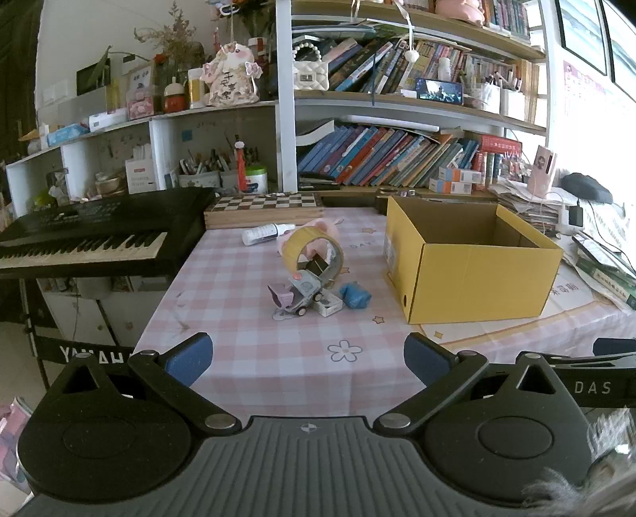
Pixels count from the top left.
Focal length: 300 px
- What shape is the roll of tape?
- a round ring
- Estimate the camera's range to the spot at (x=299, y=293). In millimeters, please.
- 391 millimetres
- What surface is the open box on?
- It is on a table covered with a pink and white checked tablecloth.
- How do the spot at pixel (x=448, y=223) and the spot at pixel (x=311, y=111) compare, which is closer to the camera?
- the spot at pixel (x=448, y=223)
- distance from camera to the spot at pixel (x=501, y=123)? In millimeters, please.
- 808 millimetres
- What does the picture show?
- A gripper faces a cluttered table with an open yellow box, a roll of tape and small items, with a keyboard and full bookshelves around it.
